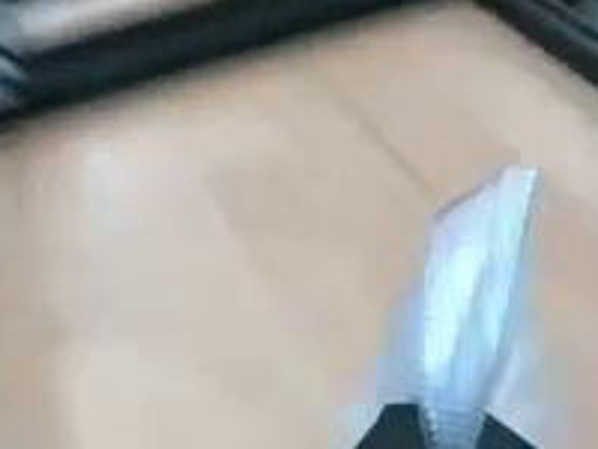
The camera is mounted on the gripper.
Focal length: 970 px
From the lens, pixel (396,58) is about 0.571m away.
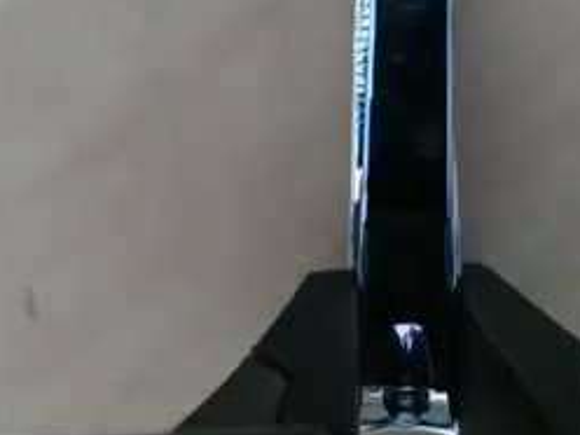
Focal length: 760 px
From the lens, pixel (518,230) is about 0.094m away.
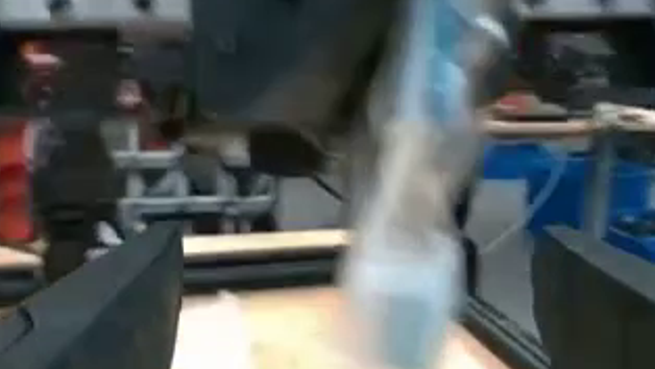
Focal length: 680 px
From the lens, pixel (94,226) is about 0.671m away.
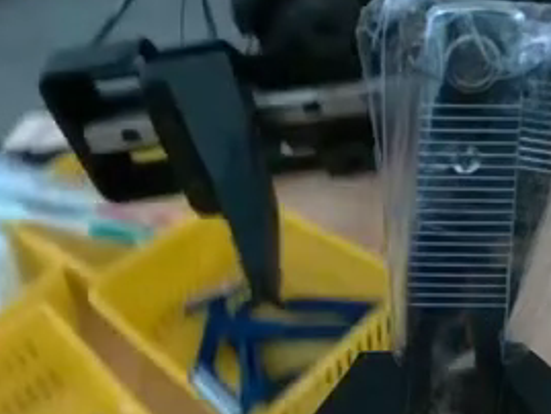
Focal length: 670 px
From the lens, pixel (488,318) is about 0.086m away.
